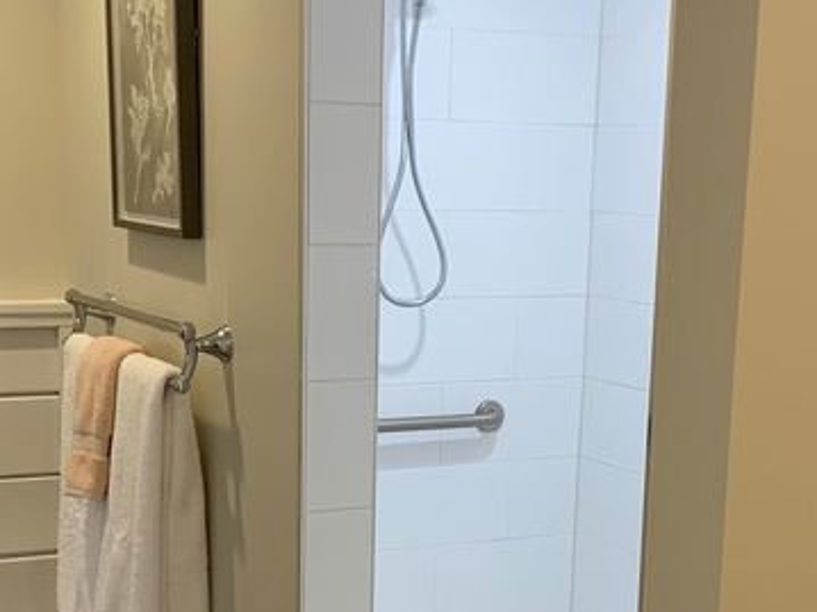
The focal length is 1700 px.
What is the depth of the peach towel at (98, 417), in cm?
293.4
